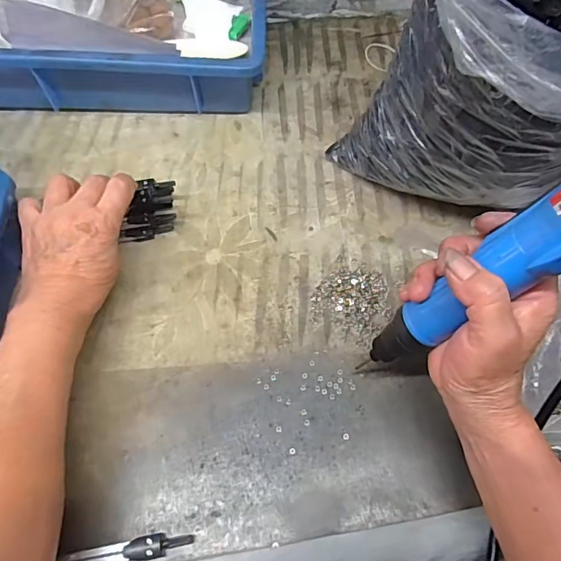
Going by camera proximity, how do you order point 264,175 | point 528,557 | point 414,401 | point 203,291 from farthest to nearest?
point 264,175 → point 203,291 → point 414,401 → point 528,557

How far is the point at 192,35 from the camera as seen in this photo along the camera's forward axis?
0.54m

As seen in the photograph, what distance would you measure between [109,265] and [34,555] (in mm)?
187

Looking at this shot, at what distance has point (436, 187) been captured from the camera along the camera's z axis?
39.2 centimetres

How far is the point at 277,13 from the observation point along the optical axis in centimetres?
57.8

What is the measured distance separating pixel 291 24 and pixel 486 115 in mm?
367

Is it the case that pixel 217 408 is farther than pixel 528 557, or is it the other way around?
pixel 217 408

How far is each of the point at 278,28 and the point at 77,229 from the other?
381 millimetres

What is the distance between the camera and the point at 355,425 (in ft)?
1.16

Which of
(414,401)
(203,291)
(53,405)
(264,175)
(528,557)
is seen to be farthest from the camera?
(264,175)

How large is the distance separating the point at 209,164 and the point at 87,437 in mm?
269

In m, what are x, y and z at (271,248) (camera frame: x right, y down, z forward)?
(-0.007, -0.030, 0.432)

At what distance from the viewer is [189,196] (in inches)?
18.04

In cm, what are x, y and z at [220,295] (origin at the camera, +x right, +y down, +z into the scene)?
(-5.1, 1.2, 40.8)

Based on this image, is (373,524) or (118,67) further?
(118,67)

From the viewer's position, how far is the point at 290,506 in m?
0.33

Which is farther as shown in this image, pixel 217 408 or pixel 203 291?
pixel 203 291

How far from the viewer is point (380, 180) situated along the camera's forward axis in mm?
433

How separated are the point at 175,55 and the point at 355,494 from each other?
39.9 centimetres

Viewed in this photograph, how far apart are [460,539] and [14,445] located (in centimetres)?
27.7

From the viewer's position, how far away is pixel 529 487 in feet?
0.83

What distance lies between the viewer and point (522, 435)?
255 mm

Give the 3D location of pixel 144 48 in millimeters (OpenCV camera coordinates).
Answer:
(-123, -213, 427)
